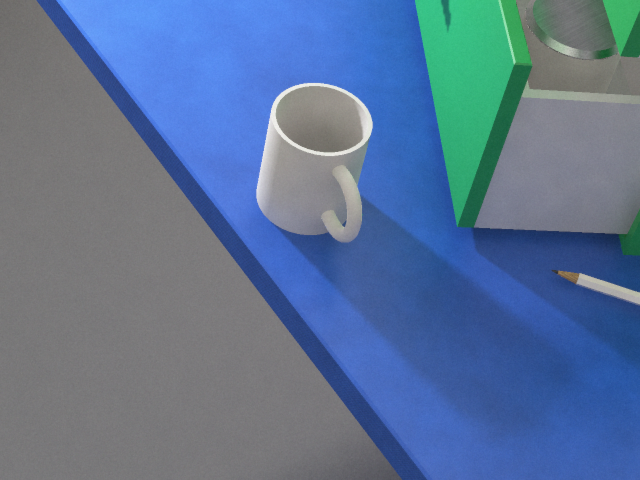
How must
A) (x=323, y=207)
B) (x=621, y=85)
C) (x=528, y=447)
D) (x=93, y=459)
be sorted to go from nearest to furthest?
(x=528, y=447)
(x=323, y=207)
(x=621, y=85)
(x=93, y=459)

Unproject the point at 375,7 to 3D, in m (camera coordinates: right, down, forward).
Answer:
(0.045, -0.189, 1.163)

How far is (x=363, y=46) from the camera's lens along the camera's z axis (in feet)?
3.71

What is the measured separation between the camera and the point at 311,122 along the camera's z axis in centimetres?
100.0

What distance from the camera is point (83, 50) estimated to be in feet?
3.61

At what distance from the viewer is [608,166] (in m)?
0.97

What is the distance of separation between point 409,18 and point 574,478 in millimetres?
431

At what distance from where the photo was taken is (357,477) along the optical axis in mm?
1700

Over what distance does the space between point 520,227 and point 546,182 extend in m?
0.05

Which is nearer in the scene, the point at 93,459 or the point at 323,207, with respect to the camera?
the point at 323,207

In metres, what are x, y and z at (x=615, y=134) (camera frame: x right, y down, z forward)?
(0.196, -0.070, 0.949)

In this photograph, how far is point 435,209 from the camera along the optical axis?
1027 mm

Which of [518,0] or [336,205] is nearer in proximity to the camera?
[336,205]

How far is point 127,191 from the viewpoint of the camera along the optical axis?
193.6 cm

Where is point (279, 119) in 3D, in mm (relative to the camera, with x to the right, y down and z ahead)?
(-28, -82, 979)

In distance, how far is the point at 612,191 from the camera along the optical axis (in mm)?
993

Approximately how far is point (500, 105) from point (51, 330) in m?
0.98

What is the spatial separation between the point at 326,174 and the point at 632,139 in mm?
205

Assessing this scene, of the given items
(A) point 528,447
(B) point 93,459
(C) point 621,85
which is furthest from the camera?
(B) point 93,459

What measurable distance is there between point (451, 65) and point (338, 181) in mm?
157

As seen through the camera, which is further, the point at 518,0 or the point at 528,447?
the point at 518,0

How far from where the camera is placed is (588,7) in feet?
3.31

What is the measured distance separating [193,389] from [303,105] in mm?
819
